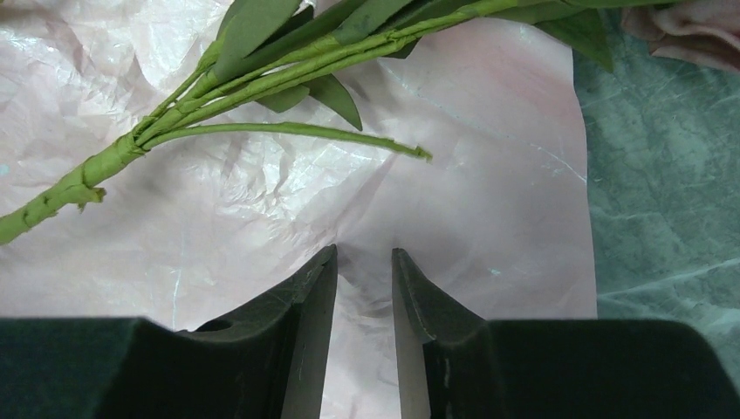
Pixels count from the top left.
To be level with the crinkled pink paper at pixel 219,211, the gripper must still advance 12 millimeters.
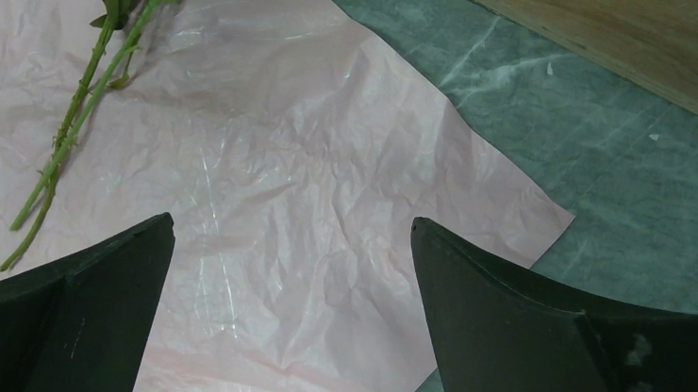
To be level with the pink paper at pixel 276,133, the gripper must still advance 141 millimeters.
